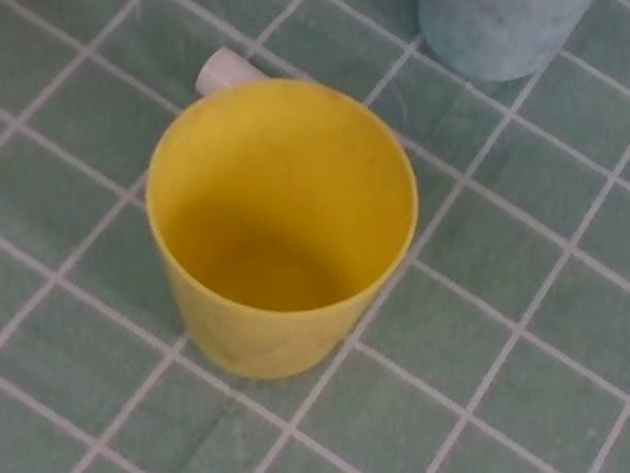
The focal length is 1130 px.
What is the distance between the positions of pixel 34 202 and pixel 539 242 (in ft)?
0.62

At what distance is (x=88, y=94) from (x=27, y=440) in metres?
0.14

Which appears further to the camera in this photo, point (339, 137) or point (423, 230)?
point (423, 230)

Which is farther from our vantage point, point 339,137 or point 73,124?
point 73,124

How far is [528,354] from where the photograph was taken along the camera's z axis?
416mm

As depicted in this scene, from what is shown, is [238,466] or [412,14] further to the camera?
[412,14]

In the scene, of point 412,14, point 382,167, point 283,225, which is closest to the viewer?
point 382,167

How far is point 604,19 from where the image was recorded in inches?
19.34

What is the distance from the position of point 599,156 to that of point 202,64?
0.539ft

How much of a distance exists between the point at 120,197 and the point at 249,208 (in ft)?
0.17

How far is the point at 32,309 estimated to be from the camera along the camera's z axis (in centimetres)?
39.7

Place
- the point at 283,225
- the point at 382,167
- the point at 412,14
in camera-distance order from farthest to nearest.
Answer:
the point at 412,14
the point at 283,225
the point at 382,167

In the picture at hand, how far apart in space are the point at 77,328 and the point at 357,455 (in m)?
0.11

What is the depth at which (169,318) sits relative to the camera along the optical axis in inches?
15.84

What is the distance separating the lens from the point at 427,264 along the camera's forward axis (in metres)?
0.43

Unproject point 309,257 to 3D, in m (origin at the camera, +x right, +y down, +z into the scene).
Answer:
(-0.002, 0.008, 0.414)

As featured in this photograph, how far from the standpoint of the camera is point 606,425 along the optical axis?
40.8cm

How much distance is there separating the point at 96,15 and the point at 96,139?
5.5 centimetres

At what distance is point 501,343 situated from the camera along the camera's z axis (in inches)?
16.39

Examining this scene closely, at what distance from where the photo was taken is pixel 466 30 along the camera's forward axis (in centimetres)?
43.5

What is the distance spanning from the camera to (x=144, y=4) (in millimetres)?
458

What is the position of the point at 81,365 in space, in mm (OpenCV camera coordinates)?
(-79, 44, 390)

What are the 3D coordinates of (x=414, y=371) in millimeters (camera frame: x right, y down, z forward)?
(36, 49, 406)
